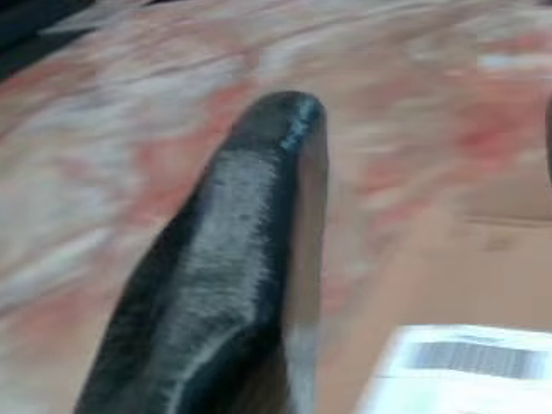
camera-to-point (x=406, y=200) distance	39.8 cm.
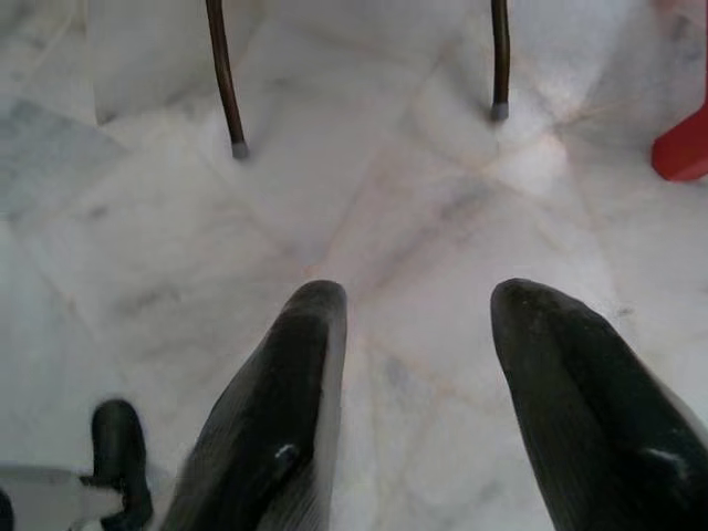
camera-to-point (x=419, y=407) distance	65.6 cm.
